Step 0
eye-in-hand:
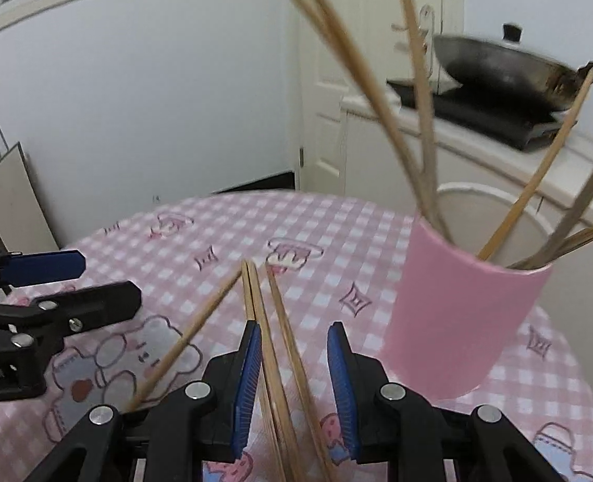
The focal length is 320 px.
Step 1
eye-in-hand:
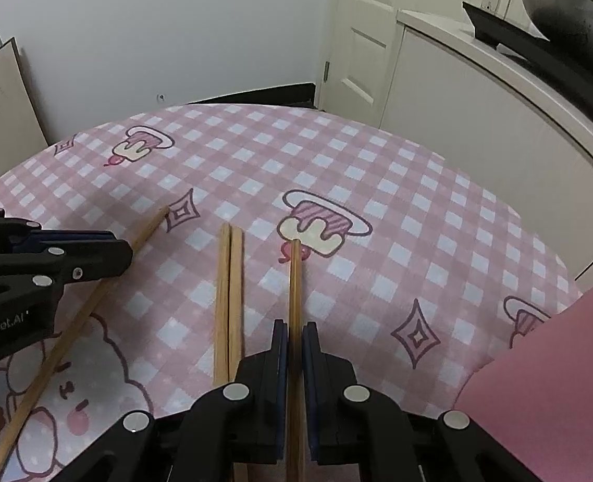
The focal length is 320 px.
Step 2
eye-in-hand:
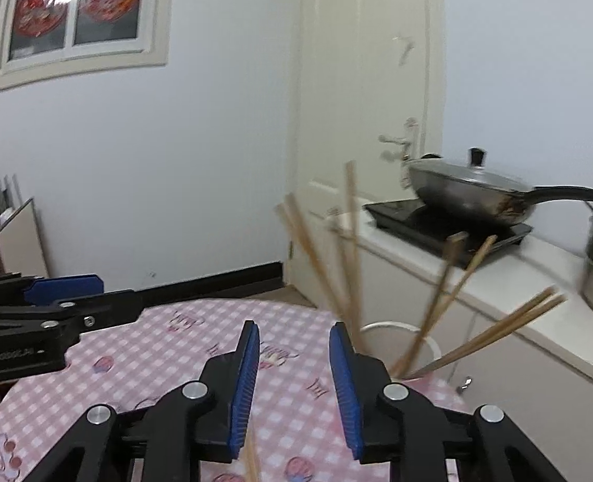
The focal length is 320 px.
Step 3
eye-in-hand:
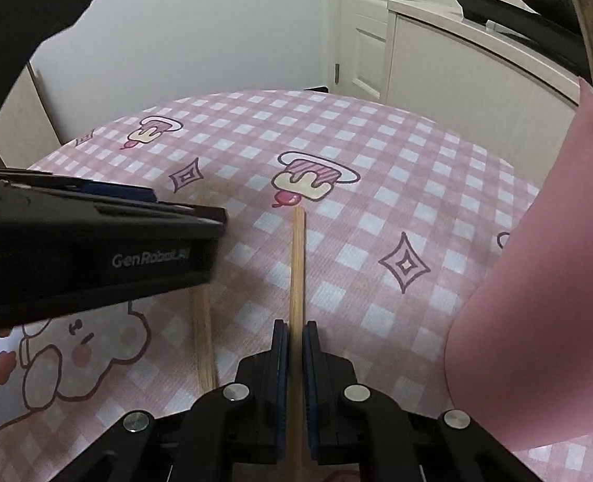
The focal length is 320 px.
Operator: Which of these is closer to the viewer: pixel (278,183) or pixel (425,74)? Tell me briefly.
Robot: Pixel (278,183) is closest.
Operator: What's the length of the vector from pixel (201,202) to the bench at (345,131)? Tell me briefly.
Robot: My estimate is 11.5 cm.
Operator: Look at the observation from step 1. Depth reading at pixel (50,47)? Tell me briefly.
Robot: I'd say 84.2 cm.
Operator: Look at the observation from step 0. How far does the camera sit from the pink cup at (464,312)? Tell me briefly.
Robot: Close to 12.9 cm.
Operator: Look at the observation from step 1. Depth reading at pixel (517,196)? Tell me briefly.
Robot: I'd estimate 29.8 cm.
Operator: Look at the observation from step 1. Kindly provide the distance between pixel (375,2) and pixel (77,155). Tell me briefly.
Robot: Close to 121.6 cm.
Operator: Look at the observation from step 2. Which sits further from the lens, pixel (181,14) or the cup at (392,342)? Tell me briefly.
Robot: Pixel (181,14) is the farther one.
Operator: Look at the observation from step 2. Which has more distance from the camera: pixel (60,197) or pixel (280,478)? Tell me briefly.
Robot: Pixel (60,197).
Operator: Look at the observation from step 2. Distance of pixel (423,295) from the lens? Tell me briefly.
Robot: The depth is 50.3 cm.
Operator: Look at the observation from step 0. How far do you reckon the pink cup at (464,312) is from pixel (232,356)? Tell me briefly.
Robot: About 10.2 cm apart.
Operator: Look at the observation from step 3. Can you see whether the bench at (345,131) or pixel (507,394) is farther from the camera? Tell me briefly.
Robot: The bench at (345,131) sits farther back.
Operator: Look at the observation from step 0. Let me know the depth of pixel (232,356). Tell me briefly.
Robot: Estimated at 9.3 cm.
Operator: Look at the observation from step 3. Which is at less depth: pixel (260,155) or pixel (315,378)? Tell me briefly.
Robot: Pixel (315,378) is closer to the camera.
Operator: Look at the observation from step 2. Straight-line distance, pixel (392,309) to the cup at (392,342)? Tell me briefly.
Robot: That's roughly 29.7 cm.
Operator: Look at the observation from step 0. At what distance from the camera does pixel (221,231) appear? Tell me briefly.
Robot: It's about 32.8 cm away.
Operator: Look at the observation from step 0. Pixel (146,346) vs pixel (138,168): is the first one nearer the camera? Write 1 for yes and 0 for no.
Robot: 1
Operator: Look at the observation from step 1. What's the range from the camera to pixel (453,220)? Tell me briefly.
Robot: It's 18.8 cm away.
